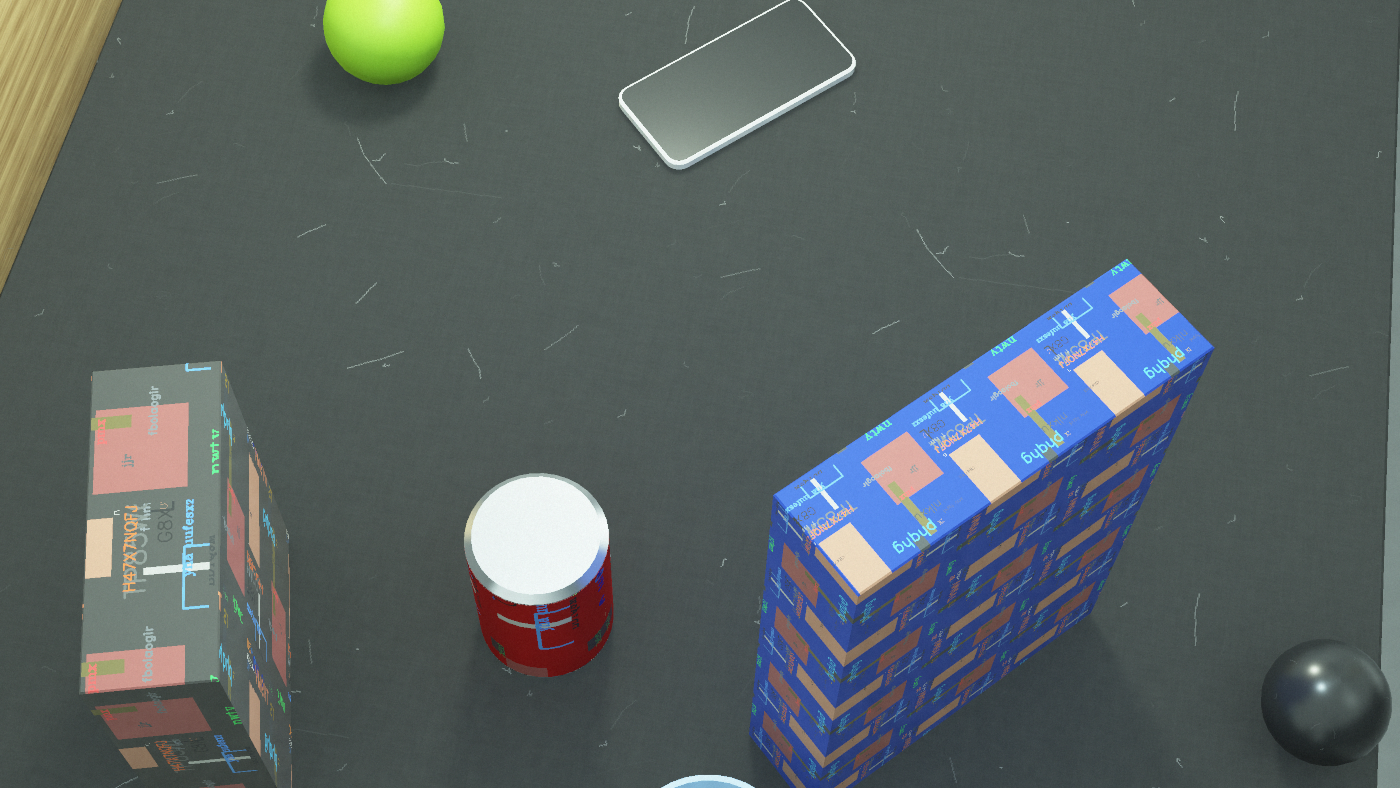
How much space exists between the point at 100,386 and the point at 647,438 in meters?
0.337

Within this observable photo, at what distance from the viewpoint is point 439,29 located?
1.285 meters

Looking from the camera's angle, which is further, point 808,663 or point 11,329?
point 11,329

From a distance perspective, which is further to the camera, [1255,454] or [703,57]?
[703,57]

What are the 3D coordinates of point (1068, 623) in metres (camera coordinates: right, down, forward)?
(0.203, 0.126, 1.129)

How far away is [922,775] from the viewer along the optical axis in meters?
1.100

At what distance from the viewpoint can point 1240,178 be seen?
1.289 meters

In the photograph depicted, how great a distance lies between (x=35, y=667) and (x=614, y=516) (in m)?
0.329

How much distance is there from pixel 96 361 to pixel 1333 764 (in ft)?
2.414

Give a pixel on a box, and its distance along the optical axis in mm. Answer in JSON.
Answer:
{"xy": [964, 530], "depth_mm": 853}

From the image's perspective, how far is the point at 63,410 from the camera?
1.199 metres

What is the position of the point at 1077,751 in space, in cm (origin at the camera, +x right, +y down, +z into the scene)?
(20.4, 19.3, 110.7)

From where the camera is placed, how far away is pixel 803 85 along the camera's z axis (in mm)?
1309

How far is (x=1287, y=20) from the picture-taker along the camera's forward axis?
53.16 inches

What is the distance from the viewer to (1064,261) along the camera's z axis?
4.127 feet

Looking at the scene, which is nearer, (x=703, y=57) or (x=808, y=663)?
(x=808, y=663)

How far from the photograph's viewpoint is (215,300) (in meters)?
1.237

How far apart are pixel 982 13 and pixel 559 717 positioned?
55.4cm
